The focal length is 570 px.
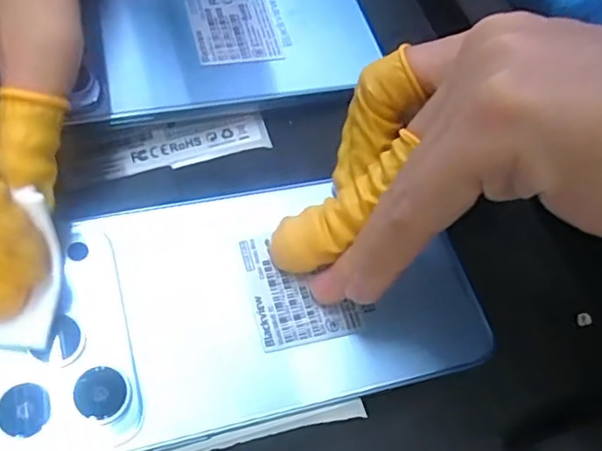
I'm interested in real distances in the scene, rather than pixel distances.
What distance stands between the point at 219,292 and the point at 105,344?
3.9 cm

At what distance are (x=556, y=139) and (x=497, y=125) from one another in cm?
1.1

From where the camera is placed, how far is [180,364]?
0.17m

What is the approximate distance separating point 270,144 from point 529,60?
120mm

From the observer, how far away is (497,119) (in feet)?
0.41

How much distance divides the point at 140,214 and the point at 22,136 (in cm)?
5.1

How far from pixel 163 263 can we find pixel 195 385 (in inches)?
1.62

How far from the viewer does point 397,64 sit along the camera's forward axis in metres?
0.18

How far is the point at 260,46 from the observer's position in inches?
9.18

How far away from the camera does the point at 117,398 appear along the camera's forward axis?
6.20 inches

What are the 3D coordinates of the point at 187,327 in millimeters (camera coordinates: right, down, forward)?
(-36, 32, 178)

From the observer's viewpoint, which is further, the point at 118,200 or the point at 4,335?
the point at 118,200

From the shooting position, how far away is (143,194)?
21.4 centimetres

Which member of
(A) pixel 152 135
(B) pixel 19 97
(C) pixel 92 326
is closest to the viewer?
(B) pixel 19 97

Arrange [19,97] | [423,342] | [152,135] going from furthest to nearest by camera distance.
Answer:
[152,135] > [423,342] > [19,97]

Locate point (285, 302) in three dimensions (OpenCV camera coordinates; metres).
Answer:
(-0.005, 0.025, 0.186)

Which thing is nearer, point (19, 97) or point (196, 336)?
point (19, 97)

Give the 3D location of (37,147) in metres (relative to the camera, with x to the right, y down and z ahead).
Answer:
(-0.072, -0.021, 0.150)

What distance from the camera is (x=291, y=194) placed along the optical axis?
0.676 feet

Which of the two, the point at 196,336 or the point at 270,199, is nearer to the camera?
the point at 196,336

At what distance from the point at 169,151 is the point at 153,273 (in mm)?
63

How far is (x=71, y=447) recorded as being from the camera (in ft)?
0.49

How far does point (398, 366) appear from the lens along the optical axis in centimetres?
18.6
